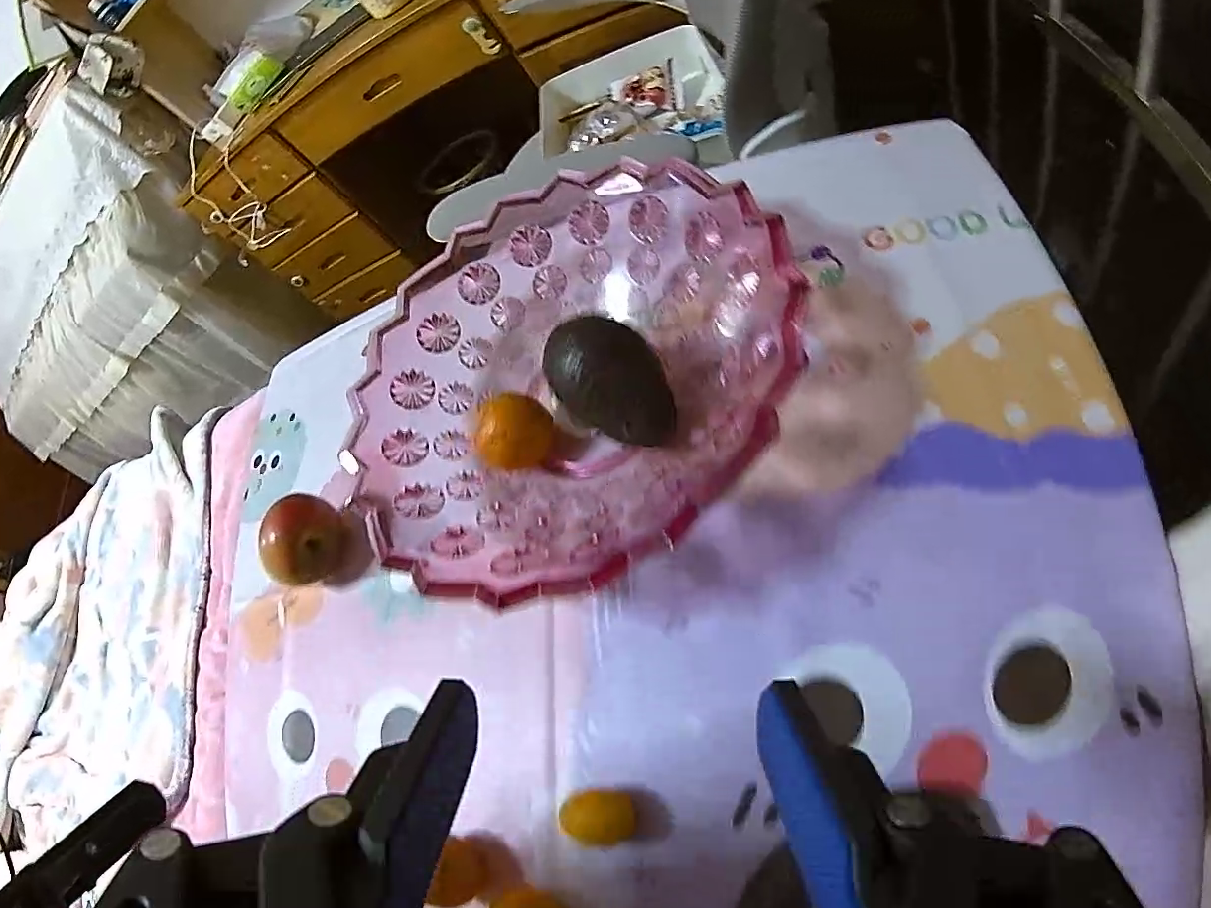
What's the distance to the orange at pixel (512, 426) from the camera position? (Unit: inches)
13.2 in

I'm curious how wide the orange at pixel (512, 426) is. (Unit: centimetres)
4.7 cm

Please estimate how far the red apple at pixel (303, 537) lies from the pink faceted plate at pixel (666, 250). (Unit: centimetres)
30.1 cm

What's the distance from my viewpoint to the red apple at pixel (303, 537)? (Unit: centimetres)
37.6 cm

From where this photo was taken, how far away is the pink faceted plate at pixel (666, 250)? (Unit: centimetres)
33.7 cm

